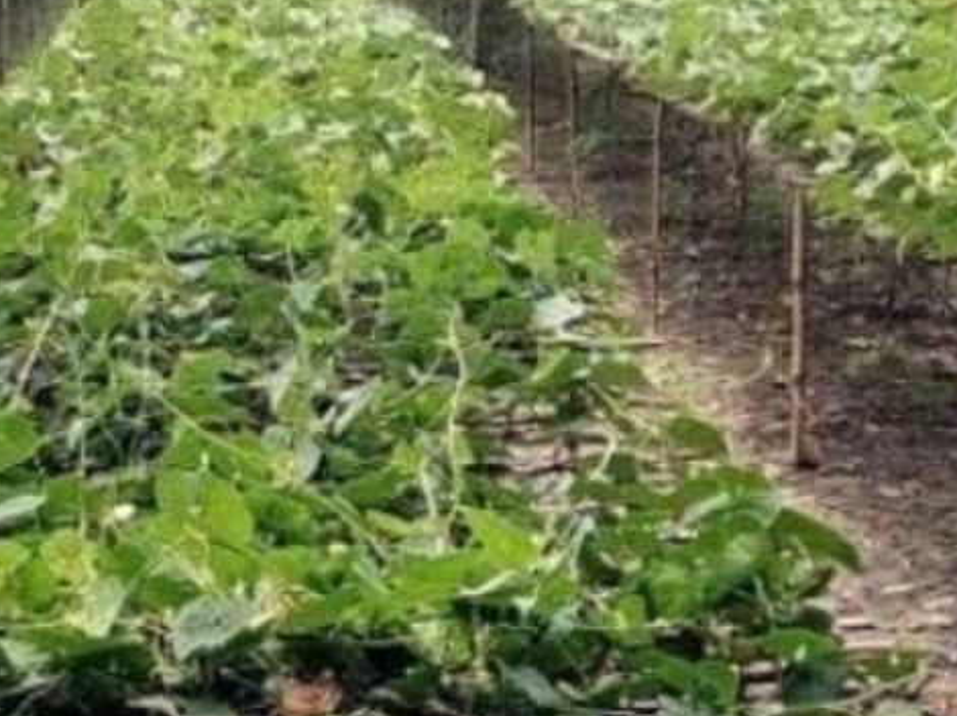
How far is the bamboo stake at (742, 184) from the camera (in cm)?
797.3
